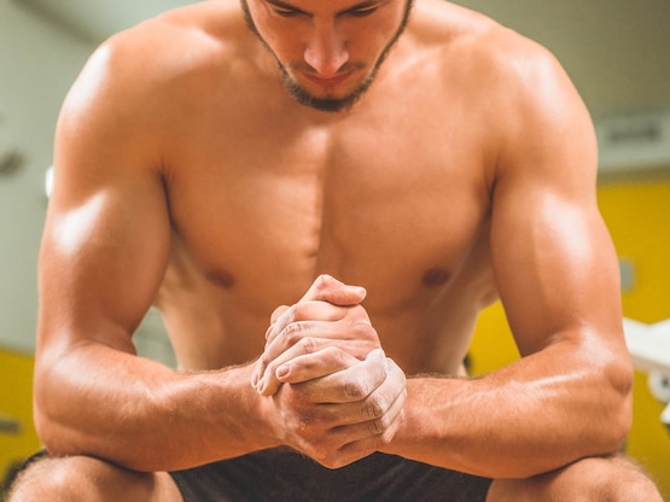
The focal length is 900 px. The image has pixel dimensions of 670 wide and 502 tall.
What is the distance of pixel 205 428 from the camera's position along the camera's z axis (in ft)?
3.27

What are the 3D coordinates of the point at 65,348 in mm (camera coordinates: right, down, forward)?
(-331, 120, 1098)

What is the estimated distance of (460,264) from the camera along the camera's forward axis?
128 cm

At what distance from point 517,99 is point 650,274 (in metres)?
4.11

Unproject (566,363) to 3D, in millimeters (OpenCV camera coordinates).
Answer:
(275, 134, 1064)

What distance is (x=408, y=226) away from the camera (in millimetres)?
1234

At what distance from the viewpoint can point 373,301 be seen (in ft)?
4.13

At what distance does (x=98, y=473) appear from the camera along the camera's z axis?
3.29 ft

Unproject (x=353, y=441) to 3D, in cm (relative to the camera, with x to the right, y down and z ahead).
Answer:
(2, 18, 86)

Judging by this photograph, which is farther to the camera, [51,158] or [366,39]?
[51,158]

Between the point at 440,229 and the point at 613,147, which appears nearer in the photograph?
the point at 440,229

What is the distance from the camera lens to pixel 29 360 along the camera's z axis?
13.6 ft

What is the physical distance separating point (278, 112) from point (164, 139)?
17 centimetres

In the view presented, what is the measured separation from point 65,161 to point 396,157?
45 centimetres

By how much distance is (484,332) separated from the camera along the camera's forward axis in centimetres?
524

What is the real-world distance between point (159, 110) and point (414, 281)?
425 mm

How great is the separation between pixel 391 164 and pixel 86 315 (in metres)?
0.46

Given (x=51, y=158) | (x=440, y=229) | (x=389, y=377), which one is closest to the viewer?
(x=389, y=377)

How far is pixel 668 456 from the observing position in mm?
4666

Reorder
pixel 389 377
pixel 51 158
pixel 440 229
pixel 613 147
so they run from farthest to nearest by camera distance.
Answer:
pixel 613 147 > pixel 51 158 > pixel 440 229 > pixel 389 377

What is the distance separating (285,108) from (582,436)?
0.60 meters

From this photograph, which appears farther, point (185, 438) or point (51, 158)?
point (51, 158)

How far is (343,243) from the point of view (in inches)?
49.0
